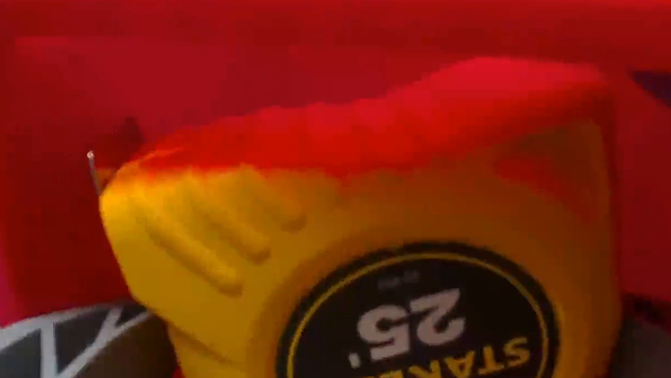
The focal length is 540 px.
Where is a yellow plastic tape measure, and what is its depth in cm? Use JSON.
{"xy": [383, 281], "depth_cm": 7.3}
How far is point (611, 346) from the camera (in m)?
0.087
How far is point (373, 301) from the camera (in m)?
0.074
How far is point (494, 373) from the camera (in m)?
0.080
